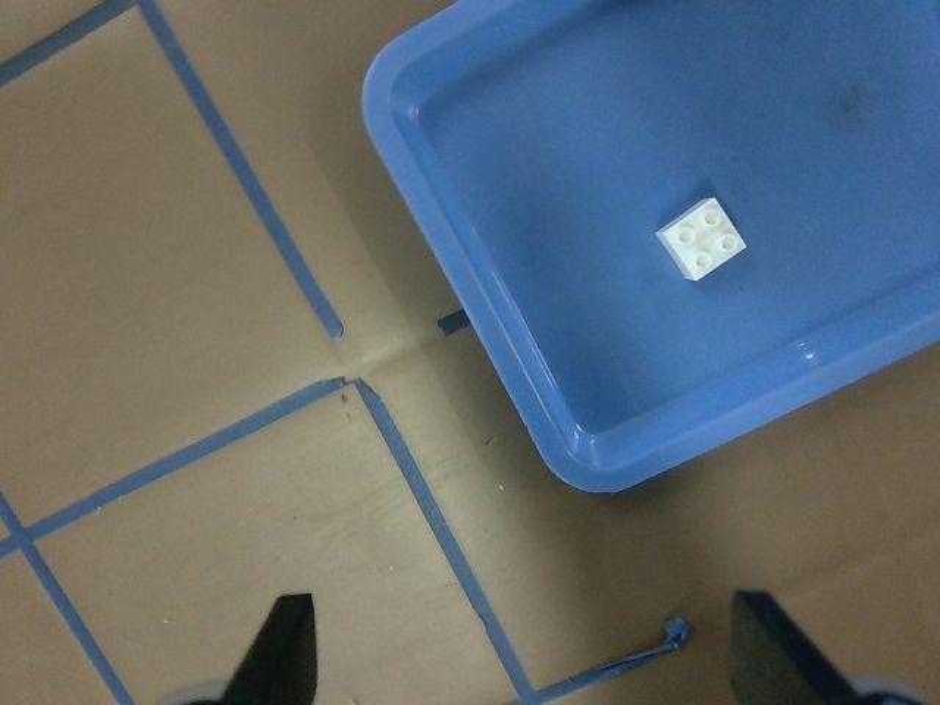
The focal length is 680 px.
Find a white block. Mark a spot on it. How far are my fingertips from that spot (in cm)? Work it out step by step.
Where the fingertips would meet: pixel (526, 599), depth ≈ 16.0 cm
White block: pixel (702, 238), depth ≈ 36.3 cm
Ahead = object depth - fingertip depth = 36.3 - 16.0 = 20.3 cm
Right of the fingertips ≈ 11.0 cm
Down from the fingertips ≈ -12.0 cm
Distance = √(ahead² + right² + down²) = √(20.3² + 11.0² + (-12.0)²) = 26.0 cm
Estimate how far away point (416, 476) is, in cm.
41.3
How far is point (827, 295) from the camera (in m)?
0.386
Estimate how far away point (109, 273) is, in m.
0.396
